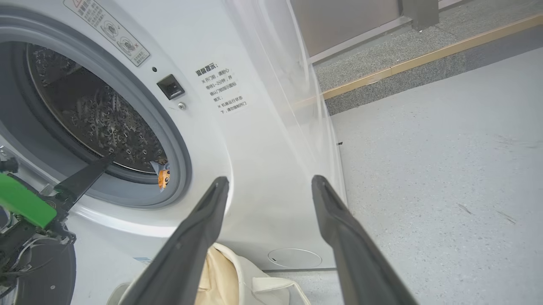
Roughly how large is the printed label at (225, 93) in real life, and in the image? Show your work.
Actual size ≈ 4.8 cm
Endpoints: (209, 63), (235, 111)
Size in the image = √((235 - 209)² + (111 - 63)²) = 55 px
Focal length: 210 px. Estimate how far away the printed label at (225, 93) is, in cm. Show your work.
Depth = focal length · actual size / size in the image = 210 · 4.8 / 55 = 18.3 cm
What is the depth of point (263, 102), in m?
0.20
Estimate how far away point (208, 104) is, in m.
0.21
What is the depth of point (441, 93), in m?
0.70
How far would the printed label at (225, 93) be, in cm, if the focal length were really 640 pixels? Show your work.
Depth = focal length · actual size / size in the image = 640 · 4.8 / 55 = 55.9 cm
